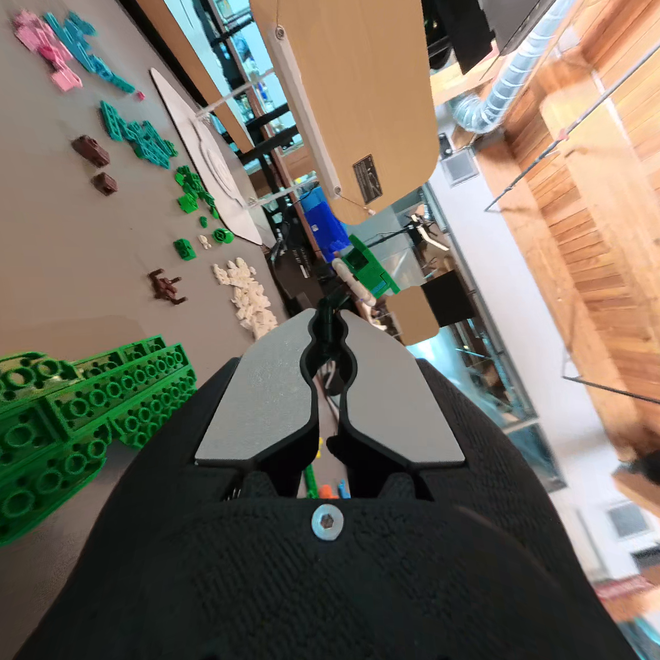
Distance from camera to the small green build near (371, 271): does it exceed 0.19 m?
Nope.
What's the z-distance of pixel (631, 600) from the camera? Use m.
It's roughly 2.374 m from the lens.
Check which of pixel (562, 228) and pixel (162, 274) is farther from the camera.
It would be pixel (562, 228).
